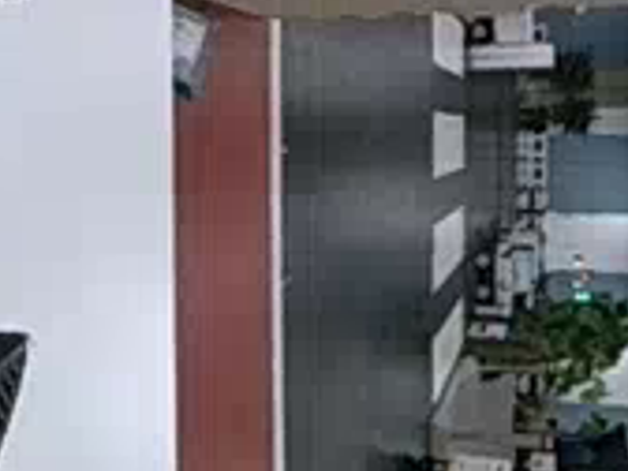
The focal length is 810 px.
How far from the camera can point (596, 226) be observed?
10072 millimetres

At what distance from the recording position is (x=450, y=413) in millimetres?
7326

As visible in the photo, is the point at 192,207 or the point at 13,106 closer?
the point at 13,106

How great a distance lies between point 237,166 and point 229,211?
0.17 meters

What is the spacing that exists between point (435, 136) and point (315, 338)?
3.39 m

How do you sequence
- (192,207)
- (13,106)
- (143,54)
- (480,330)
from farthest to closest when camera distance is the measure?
(480,330) > (192,207) > (143,54) > (13,106)

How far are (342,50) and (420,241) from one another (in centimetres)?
242.3

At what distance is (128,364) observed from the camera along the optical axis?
473 mm

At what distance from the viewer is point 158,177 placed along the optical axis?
48.9 cm

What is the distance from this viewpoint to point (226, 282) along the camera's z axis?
2.74m

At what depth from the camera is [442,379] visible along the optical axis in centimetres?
729.2

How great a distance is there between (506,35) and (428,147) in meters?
3.18

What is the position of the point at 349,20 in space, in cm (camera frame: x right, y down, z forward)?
(18.3, -110.6, 407.5)

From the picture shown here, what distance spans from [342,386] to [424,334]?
2239 mm

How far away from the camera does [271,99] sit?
3.07m

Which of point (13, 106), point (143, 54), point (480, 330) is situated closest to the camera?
point (13, 106)

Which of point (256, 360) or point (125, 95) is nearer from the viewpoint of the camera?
point (125, 95)

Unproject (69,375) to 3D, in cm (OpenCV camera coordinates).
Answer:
(-12.3, 7.0, 41.9)

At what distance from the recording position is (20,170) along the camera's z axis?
0.37m

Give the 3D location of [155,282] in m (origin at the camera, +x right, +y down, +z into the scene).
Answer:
(-0.095, 0.027, 0.495)

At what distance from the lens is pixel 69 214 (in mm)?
410

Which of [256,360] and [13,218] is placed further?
[256,360]

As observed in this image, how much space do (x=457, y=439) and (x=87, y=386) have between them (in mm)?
6263
